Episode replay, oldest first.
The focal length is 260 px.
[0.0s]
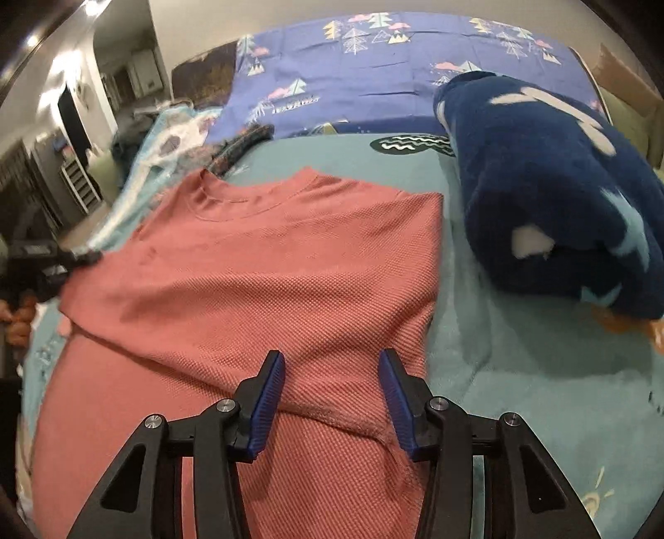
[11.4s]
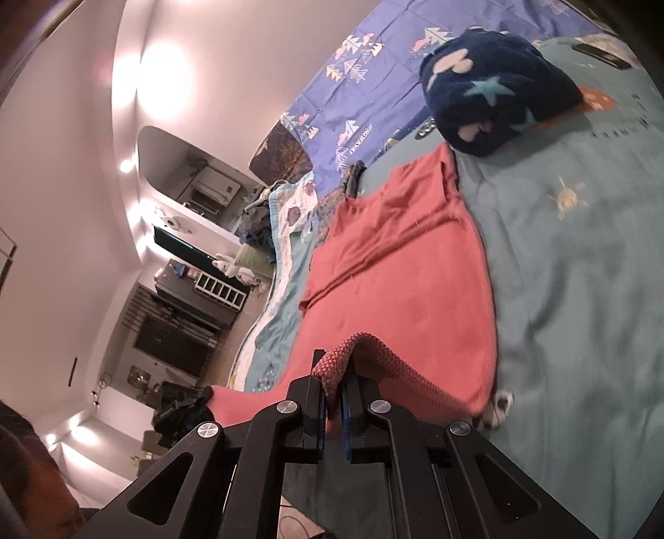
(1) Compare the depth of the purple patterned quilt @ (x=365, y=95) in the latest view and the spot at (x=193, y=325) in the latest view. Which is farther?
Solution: the spot at (x=193, y=325) in the latest view
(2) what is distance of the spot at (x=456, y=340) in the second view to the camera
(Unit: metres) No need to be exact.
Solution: 0.17 m
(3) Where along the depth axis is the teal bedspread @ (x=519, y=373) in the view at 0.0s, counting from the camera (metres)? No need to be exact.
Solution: 0.09 m
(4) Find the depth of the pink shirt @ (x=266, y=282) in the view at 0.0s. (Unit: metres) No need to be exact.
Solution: 0.14 m
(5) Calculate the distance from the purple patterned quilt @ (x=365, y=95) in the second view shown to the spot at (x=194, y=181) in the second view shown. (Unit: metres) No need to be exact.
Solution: 3.20 m
